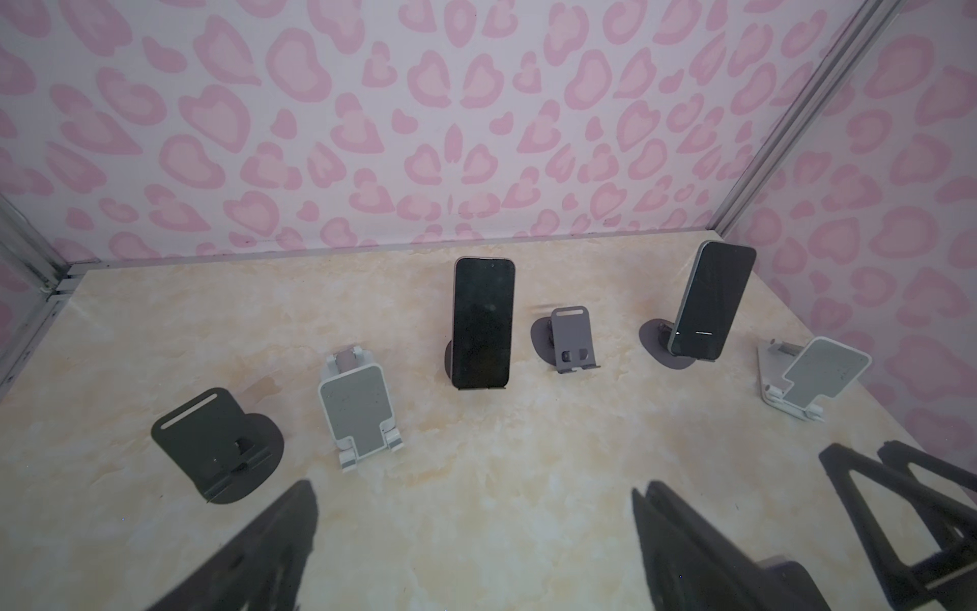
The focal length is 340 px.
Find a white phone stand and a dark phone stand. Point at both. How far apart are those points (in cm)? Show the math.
White phone stand: pixel (802, 374), depth ≈ 44.7 cm
Dark phone stand: pixel (656, 329), depth ≈ 53.6 cm
Difference in the image plane ≈ 15.2 cm
Depth difference = 53.6 − 44.7 = 8.9 cm
Distance = √(difference in the image plane² + depth difference²) = √(15.2² + 8.9²) = 17.6 cm
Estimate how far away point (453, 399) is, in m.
0.430
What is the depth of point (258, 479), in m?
0.353
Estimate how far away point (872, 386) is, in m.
0.551
